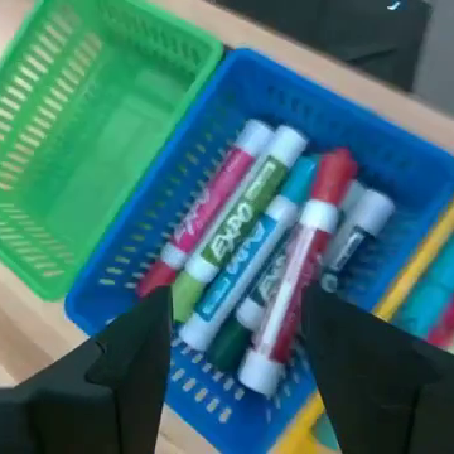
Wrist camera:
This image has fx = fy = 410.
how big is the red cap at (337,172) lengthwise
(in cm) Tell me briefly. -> Maybe 2.7 centimetres.
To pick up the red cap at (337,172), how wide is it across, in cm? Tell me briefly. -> I'd estimate 1.6 centimetres.
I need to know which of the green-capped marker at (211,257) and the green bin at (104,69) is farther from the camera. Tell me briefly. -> I think the green bin.
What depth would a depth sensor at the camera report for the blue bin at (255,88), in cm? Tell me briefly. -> Its depth is about 20.4 centimetres.
